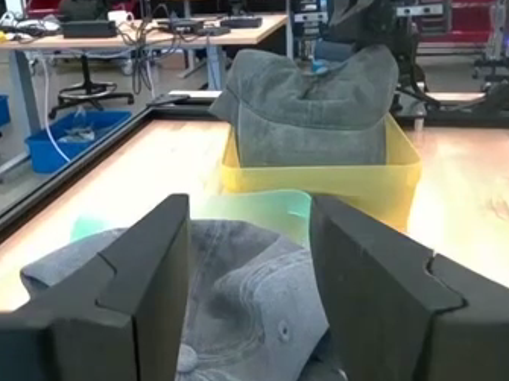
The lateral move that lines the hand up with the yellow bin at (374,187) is 141 mm right.
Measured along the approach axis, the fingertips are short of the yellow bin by 310 mm.
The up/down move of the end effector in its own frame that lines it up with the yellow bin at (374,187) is 144 mm down.
